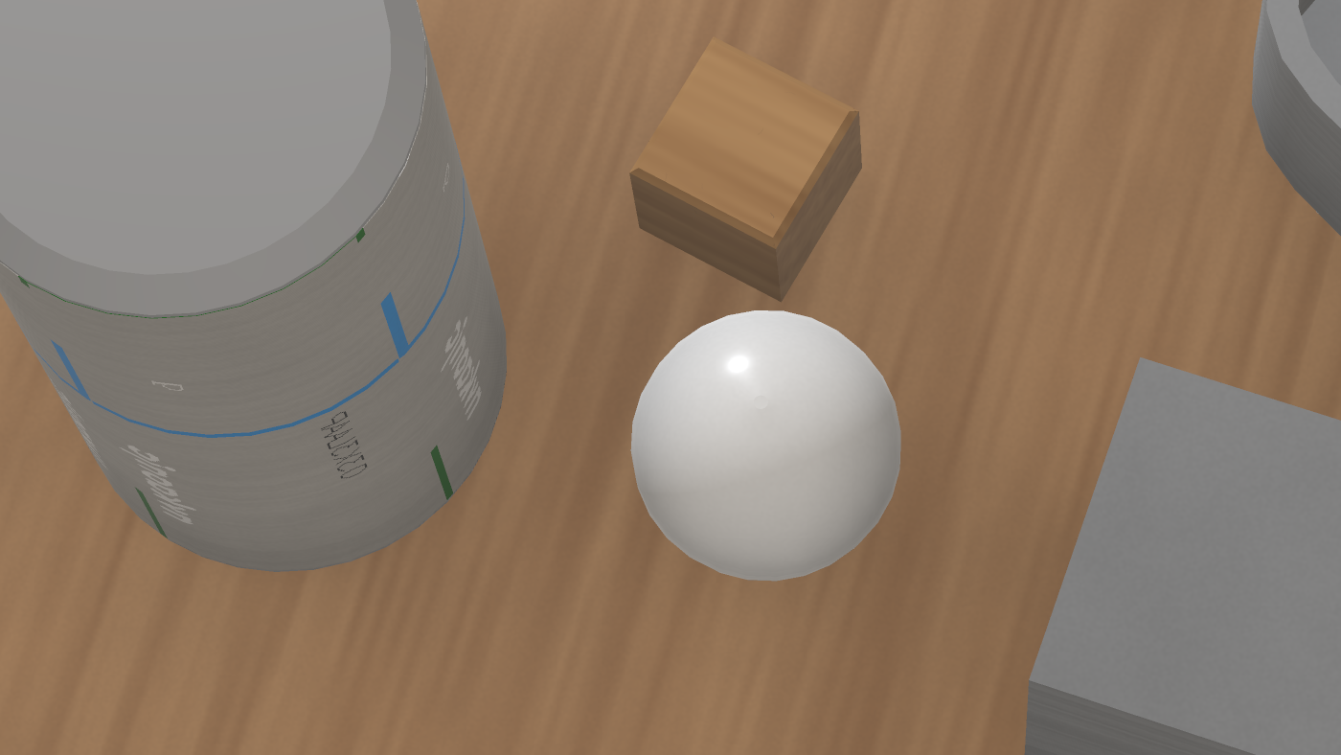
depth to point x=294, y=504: 663mm
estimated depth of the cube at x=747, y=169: 687mm
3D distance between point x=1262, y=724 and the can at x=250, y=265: 155mm
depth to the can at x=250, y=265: 584mm
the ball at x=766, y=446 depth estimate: 658mm
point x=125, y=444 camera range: 648mm
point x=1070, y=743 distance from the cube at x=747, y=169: 99mm
